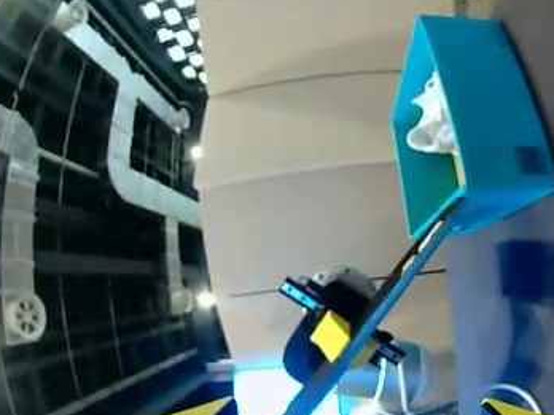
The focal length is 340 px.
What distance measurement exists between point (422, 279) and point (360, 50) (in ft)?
5.21

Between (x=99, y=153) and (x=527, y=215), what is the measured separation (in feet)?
17.14

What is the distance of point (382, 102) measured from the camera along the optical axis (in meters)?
2.00

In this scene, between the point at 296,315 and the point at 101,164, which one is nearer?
the point at 296,315

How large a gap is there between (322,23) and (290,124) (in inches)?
30.74

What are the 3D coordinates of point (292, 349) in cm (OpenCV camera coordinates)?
(1.2, 14.2, 31.7)

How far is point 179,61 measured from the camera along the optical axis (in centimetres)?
514.6

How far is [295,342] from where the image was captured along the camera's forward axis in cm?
31.8

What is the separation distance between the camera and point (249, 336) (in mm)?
1999

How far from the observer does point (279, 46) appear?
2.15m

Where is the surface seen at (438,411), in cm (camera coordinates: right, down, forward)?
(106.2, 137.4, 176.9)

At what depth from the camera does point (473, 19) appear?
1.342 ft

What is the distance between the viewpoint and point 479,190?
339 millimetres

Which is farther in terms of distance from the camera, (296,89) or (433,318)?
(296,89)

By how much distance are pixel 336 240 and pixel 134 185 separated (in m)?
4.26

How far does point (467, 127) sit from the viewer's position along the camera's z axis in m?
0.36

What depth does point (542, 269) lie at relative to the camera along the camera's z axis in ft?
1.20

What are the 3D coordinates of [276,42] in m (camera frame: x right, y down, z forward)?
(-0.069, -1.152, 2.137)

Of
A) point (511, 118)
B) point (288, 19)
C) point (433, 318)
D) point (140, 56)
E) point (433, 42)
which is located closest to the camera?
point (511, 118)

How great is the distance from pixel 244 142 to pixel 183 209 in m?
4.52

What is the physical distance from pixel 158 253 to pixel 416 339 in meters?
4.85

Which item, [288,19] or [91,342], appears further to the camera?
[91,342]

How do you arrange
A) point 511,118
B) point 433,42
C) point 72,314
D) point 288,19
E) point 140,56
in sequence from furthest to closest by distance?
point 140,56
point 72,314
point 288,19
point 433,42
point 511,118
